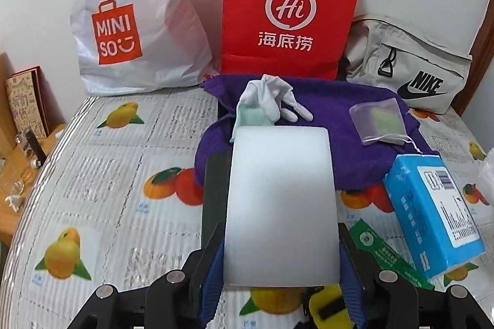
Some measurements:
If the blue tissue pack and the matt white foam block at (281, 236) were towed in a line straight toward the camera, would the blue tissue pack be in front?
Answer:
no
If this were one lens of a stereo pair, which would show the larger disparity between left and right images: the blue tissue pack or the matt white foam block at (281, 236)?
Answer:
the matt white foam block
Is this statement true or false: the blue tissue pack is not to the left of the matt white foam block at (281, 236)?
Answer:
true
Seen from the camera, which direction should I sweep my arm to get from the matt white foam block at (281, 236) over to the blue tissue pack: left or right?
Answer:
right
